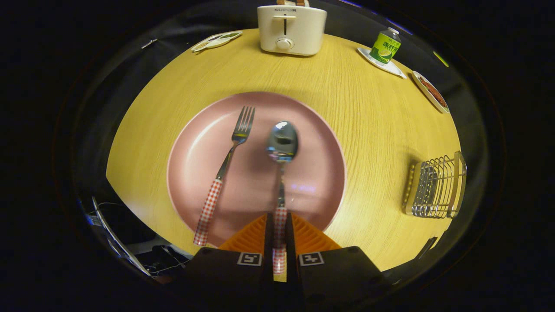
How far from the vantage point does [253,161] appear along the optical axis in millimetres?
165

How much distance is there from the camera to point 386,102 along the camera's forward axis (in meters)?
0.193

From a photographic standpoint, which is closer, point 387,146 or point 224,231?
point 224,231

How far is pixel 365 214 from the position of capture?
0.154m

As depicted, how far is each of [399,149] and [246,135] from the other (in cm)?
23.5

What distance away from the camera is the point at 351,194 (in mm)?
162

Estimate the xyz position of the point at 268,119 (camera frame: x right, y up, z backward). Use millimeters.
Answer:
(-17, 61, -173)

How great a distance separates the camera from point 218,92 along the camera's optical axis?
0.643 feet

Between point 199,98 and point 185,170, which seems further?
point 199,98

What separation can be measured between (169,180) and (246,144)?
4.49 inches

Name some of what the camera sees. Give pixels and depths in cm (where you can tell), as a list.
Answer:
- small tray (216,40)
- fork (225,166): 16.0 cm
- wire cutlery holder (435,186)
- green bottle (385,46)
- white toaster (291,30)
- spoon (282,143): 16.2 cm

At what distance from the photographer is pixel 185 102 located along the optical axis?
0.193m

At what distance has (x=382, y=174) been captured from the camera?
0.165 metres

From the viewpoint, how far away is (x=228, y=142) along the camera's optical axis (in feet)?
0.555

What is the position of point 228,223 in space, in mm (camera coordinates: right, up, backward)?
(-63, -83, -145)

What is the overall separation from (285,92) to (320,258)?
0.758ft

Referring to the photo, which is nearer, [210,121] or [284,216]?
[284,216]

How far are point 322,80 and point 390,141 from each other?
0.540ft
